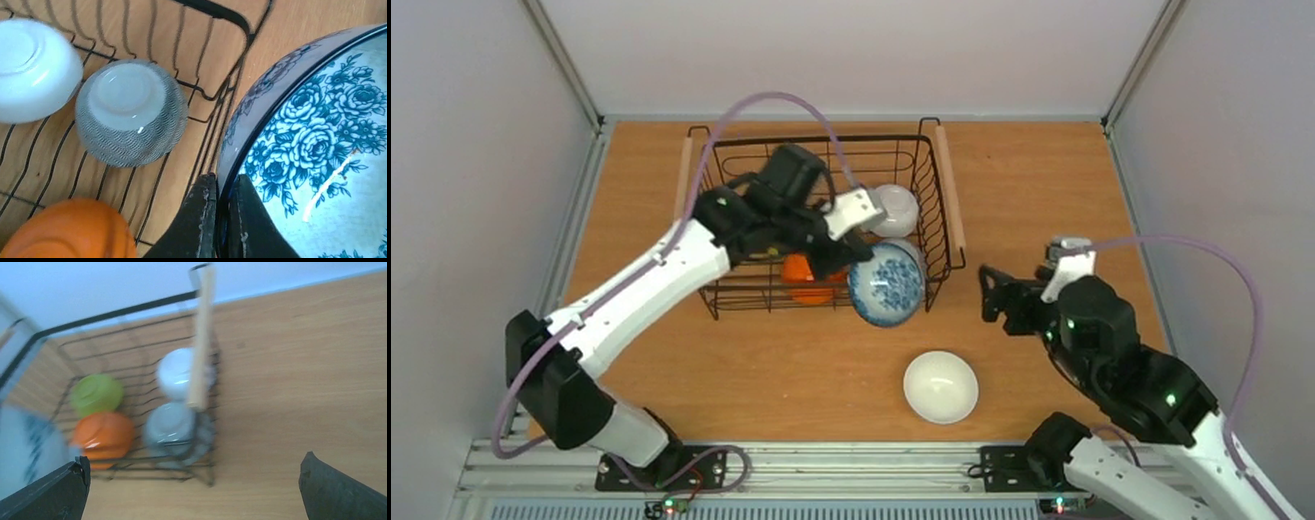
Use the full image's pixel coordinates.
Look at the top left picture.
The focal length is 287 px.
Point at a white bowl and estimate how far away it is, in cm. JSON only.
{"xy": [26, 68], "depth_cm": 26.1}
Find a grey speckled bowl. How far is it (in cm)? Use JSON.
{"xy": [130, 110], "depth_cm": 25.5}
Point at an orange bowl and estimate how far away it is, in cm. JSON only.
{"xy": [70, 234], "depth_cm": 22.4}
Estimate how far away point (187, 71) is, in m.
0.369
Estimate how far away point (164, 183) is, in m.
0.317
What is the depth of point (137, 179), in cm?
31.5
